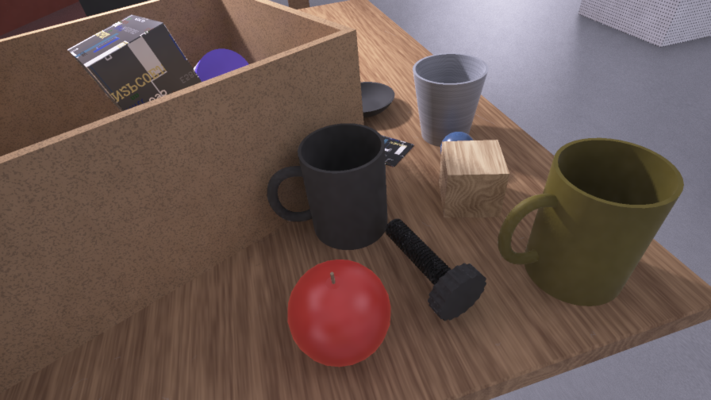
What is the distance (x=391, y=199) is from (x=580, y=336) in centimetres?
21.7

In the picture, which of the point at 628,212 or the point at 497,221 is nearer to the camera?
the point at 628,212

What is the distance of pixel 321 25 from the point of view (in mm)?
385

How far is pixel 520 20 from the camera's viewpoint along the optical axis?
2.481 m

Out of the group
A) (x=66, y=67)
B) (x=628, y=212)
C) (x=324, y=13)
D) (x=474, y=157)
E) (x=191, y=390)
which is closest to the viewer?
(x=628, y=212)

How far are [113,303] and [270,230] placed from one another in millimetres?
151

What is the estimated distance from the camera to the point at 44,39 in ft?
1.472

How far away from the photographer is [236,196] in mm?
365

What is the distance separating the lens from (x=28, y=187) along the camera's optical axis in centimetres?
25.5

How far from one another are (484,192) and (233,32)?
1.355ft

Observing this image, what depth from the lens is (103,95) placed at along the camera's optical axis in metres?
0.513

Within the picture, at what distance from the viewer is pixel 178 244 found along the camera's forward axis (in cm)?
35.0

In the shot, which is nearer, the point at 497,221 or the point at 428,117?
the point at 497,221

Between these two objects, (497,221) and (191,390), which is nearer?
(191,390)

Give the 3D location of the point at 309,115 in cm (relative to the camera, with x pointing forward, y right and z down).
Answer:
(37.5, -4.3, -8.0)

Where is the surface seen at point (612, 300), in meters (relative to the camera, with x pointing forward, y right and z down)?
(0.325, 0.211, 0.082)

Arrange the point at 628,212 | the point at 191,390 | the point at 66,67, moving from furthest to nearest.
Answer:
the point at 66,67, the point at 191,390, the point at 628,212

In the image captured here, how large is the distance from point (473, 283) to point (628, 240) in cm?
10.8

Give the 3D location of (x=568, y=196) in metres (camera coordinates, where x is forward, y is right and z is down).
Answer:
(0.274, 0.148, -0.002)

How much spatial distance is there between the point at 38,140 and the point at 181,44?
0.706 feet

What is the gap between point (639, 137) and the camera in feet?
4.858

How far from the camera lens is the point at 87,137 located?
0.264m

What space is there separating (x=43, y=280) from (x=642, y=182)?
1.492 feet
